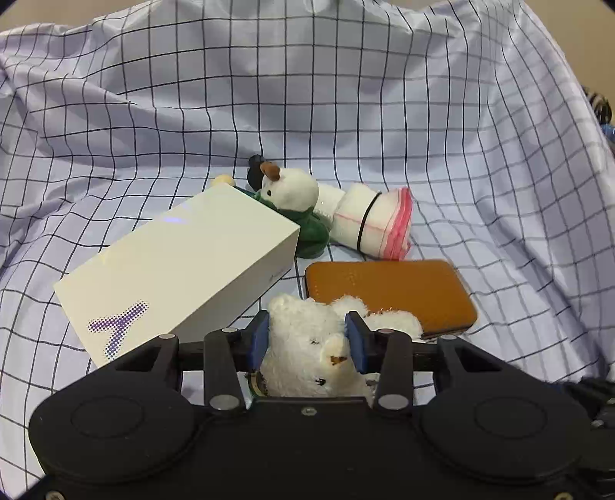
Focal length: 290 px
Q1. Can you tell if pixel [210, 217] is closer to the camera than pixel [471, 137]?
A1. yes

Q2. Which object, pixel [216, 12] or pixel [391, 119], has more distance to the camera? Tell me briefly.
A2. I'd go with pixel [391, 119].

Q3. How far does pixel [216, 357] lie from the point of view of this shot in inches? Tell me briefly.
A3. Approximately 3.1 inches.

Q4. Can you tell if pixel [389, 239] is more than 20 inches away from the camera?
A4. no

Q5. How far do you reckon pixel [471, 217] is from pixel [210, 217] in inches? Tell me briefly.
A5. roughly 13.6 inches

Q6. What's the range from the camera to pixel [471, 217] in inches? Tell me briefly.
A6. Around 14.4 inches.

